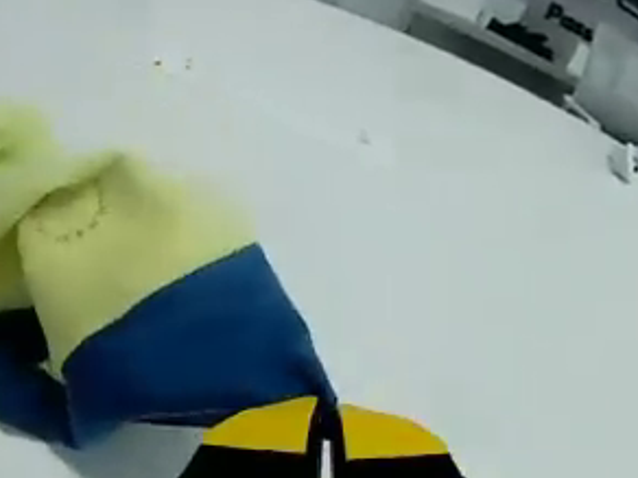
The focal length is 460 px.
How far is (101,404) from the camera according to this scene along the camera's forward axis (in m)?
0.131

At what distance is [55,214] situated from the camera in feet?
0.479

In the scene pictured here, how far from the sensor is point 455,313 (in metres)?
0.293

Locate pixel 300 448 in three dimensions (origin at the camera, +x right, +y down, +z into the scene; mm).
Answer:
(-4, 43, 88)

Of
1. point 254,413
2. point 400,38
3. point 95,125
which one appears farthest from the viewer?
point 400,38

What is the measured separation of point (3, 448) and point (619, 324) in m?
0.437

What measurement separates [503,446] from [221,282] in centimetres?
18.8

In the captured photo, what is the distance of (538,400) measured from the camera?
25.2cm

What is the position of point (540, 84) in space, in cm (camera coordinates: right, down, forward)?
(113.6, -76.7, 205.5)

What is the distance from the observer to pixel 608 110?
1476 millimetres

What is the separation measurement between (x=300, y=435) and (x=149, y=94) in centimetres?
36.5

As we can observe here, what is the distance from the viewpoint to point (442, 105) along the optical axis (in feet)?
1.977

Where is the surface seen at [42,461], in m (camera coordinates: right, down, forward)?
(-0.110, 0.094, 0.147)

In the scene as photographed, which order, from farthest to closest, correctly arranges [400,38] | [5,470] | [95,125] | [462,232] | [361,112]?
[400,38], [361,112], [462,232], [95,125], [5,470]

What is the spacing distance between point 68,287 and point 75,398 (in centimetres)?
3.8

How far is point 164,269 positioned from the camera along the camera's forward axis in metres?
0.140

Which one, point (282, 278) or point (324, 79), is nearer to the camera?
point (282, 278)

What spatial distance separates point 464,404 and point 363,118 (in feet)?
1.081

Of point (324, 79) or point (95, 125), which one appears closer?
point (95, 125)

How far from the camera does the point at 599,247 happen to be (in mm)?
436

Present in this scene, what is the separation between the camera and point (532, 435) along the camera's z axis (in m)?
0.231

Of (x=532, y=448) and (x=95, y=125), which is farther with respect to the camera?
(x=95, y=125)

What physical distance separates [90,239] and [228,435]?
8.8cm
